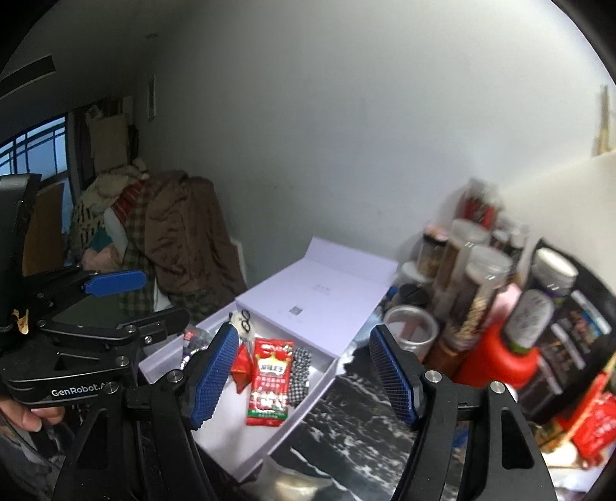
The spot at [183, 103] lies at roughly 39 inches from the camera.
The distance from the camera to the spot at [437, 293] is 13 inches.
The camera sees the spot at [217, 121] at a depth of 32 inches.
The spot at [282, 465] sits 8 inches from the camera.
Comparing the spot at [501, 305] with the spot at [209, 318], the object at greater depth is the spot at [209, 318].
From where the picture was taken, the spot at [247, 280] is about 41 inches away.
The spot at [501, 305] lies at a distance from the spot at [217, 121] of about 41 inches.
